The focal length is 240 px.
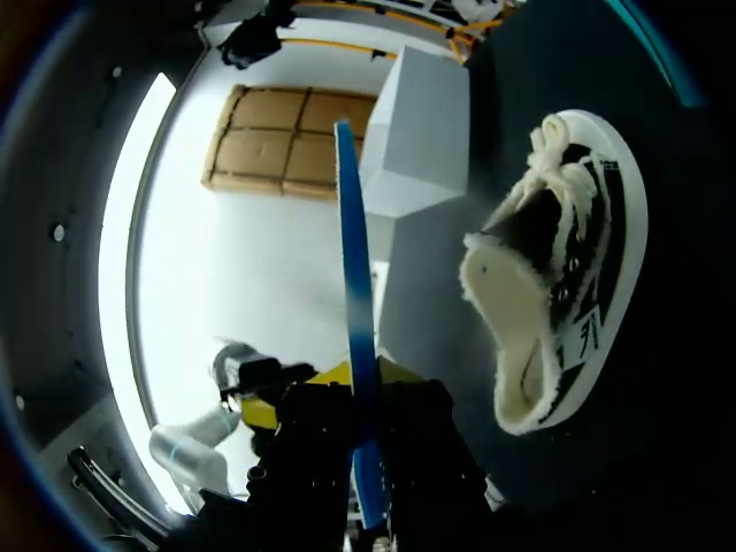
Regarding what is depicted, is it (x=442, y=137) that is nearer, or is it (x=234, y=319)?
(x=442, y=137)

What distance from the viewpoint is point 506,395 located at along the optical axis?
0.520 ft

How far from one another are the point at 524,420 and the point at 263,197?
63.72 inches

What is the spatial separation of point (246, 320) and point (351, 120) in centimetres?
146.9

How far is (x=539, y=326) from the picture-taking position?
0.094 m

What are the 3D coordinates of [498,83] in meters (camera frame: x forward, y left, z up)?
(0.253, -0.203, 0.295)

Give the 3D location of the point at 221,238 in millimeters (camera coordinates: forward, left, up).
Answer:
(1371, 957, 219)

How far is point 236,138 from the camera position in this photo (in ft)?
4.084

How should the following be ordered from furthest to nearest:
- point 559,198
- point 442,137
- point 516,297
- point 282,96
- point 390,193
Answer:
point 282,96
point 390,193
point 442,137
point 516,297
point 559,198

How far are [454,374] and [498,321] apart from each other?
0.610 feet

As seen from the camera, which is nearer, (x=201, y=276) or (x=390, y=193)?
(x=390, y=193)

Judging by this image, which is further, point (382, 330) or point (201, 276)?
point (201, 276)

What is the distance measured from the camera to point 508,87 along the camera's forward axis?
0.232 m

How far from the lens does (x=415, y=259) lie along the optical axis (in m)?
0.536

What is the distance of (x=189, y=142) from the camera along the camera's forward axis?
49.94 inches

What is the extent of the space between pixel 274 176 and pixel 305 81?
795 mm

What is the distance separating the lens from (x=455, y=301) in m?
0.347

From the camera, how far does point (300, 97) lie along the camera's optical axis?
51.31 inches

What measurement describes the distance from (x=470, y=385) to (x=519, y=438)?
0.108m

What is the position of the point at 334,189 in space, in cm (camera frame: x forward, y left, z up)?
(137.4, 20.4, 49.1)

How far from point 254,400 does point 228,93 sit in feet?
7.022

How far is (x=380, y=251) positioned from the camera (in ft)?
5.060

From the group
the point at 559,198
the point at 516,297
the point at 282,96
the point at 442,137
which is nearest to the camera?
the point at 559,198
